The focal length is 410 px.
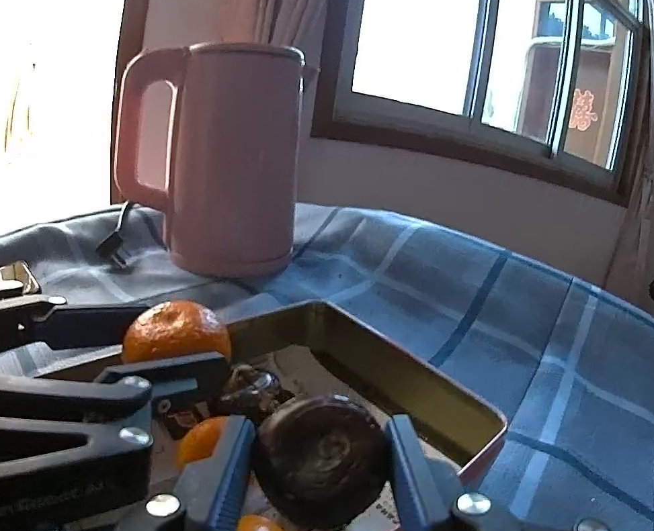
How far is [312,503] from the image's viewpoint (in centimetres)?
9.5

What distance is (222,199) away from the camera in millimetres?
379

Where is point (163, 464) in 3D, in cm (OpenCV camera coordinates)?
(-8.1, 9.6, 17.4)

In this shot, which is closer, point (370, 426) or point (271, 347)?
point (370, 426)

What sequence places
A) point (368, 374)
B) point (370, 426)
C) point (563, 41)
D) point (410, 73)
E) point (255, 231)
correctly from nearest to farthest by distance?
point (370, 426)
point (368, 374)
point (255, 231)
point (410, 73)
point (563, 41)

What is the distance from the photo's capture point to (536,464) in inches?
7.93

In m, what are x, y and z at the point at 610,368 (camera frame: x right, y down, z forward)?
(0.250, 0.081, 0.290)

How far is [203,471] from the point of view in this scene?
0.084 m

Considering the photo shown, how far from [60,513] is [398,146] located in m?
1.313

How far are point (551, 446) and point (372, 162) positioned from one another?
44.54 inches

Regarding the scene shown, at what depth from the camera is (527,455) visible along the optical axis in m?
0.210

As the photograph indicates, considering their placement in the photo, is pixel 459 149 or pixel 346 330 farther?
pixel 459 149

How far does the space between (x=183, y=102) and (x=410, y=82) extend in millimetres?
1141

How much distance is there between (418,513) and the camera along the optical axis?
0.229ft

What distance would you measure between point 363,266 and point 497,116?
1.401 metres

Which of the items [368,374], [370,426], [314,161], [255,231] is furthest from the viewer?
[314,161]

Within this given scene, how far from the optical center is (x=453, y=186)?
1.409 meters

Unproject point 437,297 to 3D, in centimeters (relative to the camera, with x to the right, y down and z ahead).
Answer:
(10.4, 2.9, 37.7)

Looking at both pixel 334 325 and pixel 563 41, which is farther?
pixel 563 41

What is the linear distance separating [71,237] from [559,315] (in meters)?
0.505

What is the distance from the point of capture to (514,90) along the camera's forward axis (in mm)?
1483

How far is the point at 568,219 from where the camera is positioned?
5.674 feet

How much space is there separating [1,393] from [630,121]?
2575 millimetres
